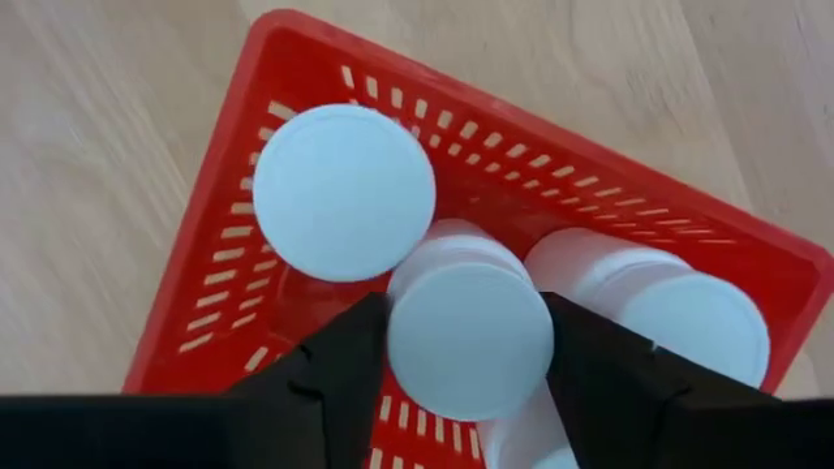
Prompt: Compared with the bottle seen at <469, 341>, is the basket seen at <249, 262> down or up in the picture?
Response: Up

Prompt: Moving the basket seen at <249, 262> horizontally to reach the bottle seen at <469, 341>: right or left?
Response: Right

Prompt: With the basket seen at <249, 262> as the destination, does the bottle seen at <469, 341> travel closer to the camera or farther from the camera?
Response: Farther

